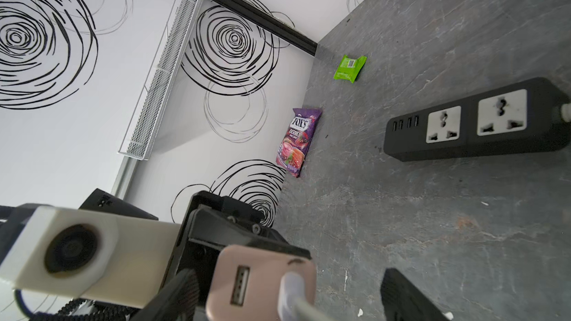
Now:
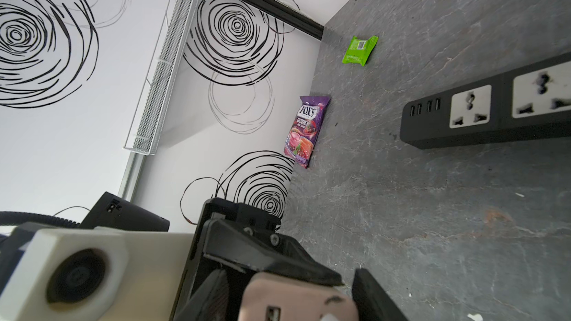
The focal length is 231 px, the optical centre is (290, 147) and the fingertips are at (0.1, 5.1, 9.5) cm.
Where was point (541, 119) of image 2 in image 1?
[499, 137]
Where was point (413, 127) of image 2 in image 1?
[395, 141]
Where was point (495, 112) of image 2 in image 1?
[464, 130]
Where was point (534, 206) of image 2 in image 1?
[496, 213]
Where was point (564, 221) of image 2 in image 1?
[519, 226]
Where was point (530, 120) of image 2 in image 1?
[491, 138]
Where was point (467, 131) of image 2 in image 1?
[441, 146]
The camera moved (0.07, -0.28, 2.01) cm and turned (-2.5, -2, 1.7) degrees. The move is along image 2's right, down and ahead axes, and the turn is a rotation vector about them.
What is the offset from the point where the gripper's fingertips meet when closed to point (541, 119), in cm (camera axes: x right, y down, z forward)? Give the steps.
Match in image 1: (499, 137)
Lens distortion: small
With the camera's turn undone = (499, 137) rotated by (2.5, 2, -1.7) degrees = (514, 120)
Shift in x = 514 - 541 = -27 px
Pixels from centre = 514 - 290 = 224 px
Depth = (focal length · move right - pixels from centre · move ahead) / shift = (231 · 0.07 - 224 · 2.01) / (-27) = (16.17 - 450.24) / (-27) = -434.07 / (-27) = 16.1 cm
Right of the camera ≈ 17.6 cm
Down from the camera ≈ -1.8 cm
From the fingertips = (right, down, depth) - fingertips = (17.6, -1.8, 16.1) - (0.1, 5.1, 9.5) = (17.5, -6.9, 6.6) cm
Between the fingers? no
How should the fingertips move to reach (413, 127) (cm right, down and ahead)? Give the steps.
Match in image 1: (395, 141)
Lens distortion: small
With the camera's turn undone = (395, 141) rotated by (2.5, 2, -1.7) degrees = (405, 127)
Shift in x = 405 - 413 = -8 px, too small to triangulate
Estimated depth ≈ 26.9 cm
Right of the camera = (x - centre x) · depth / focal length = (413 - 290) · 26.9 / 231 = 14.3 cm
Down from the camera = (y - centre y) · depth / focal length = (127 - 147) · 26.9 / 231 = -2.3 cm
From the fingertips = (right, down, depth) - fingertips = (14.3, -2.3, 26.9) - (0.1, 5.1, 9.5) = (14.2, -7.4, 17.4) cm
Between the fingers? no
